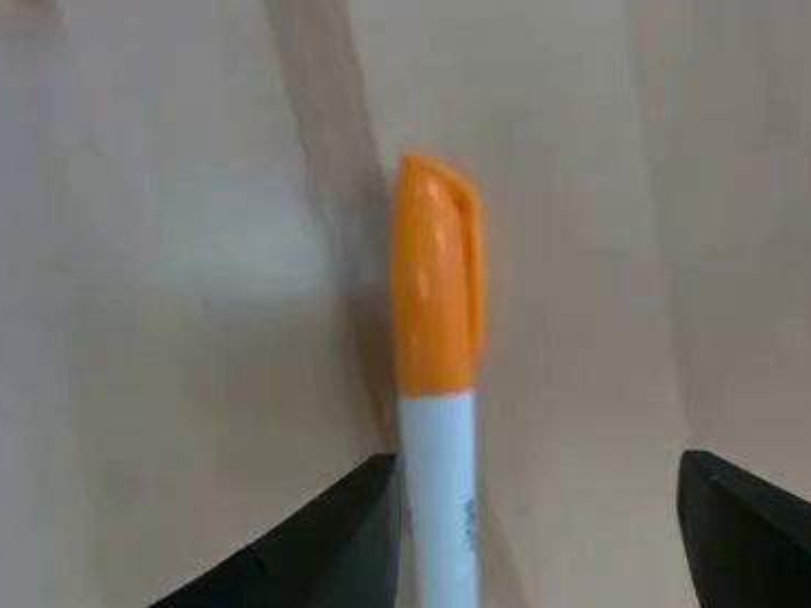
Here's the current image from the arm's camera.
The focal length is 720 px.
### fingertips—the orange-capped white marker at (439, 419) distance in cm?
2.2 centimeters

